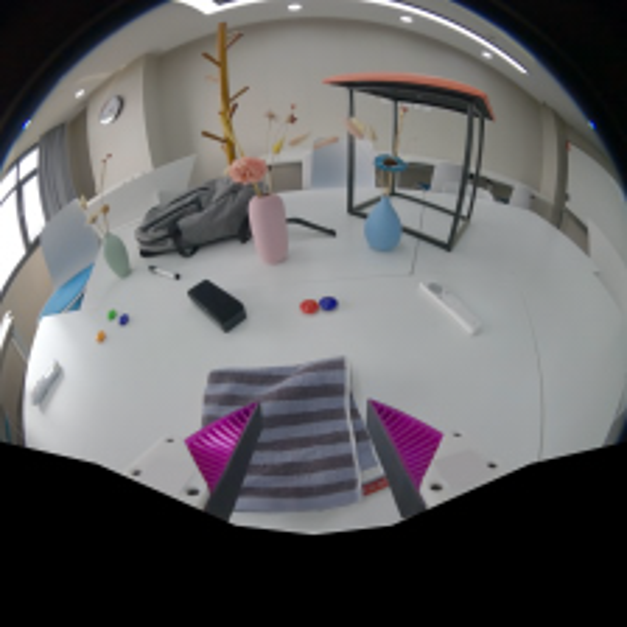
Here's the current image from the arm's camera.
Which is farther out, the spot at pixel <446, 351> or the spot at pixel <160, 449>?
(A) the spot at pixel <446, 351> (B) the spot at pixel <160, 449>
(A) the spot at pixel <446, 351>
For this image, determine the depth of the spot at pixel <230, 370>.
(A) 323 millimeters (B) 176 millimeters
(A) 323 millimeters
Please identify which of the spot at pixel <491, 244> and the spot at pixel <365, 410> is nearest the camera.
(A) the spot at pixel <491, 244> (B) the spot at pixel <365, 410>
(B) the spot at pixel <365, 410>
